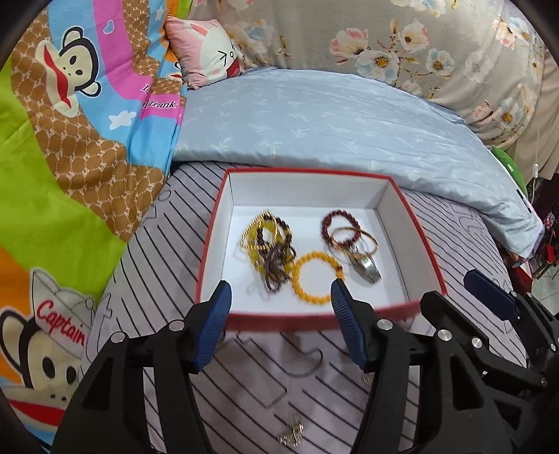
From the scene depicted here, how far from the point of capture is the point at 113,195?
0.289m

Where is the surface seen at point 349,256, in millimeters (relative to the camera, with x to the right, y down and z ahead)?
(86, 36, 255)

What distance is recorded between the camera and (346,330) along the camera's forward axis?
0.284 feet

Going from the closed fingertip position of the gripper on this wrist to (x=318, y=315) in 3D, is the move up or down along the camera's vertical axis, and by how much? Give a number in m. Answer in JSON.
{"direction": "down", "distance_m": 0.029}

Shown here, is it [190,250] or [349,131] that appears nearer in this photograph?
[190,250]

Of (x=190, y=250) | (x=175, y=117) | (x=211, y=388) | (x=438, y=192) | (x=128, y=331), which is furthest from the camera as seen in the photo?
(x=175, y=117)

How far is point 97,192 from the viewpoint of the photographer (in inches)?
10.04

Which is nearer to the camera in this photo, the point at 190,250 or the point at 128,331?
the point at 128,331

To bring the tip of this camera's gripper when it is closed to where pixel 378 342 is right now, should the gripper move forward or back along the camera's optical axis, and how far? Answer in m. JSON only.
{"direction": "back", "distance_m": 0.064}

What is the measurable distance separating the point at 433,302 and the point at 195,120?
52.3 cm

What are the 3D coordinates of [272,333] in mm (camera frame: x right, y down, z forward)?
(-7, 104, 194)

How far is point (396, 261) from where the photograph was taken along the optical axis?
10.01 inches

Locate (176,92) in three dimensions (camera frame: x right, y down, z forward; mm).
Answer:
(-274, -358, 441)

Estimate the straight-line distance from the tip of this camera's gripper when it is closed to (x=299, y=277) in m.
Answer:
0.110

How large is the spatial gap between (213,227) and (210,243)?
0.072 feet

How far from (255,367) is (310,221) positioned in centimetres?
19.7

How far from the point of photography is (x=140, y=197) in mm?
309

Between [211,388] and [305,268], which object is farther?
[305,268]

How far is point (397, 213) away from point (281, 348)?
22.0 cm

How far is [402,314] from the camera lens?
17.6cm

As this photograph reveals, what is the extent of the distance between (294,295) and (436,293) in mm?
150

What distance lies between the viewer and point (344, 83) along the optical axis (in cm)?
75.5

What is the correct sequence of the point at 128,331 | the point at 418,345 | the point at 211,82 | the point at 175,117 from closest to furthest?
the point at 418,345 → the point at 128,331 → the point at 175,117 → the point at 211,82

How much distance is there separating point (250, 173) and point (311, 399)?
26.5 centimetres

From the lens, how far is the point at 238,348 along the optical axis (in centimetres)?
18.2

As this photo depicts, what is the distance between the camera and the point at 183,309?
0.658ft

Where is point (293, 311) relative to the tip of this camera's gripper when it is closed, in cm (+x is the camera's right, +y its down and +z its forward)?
(1.5, 5.2, 7.9)
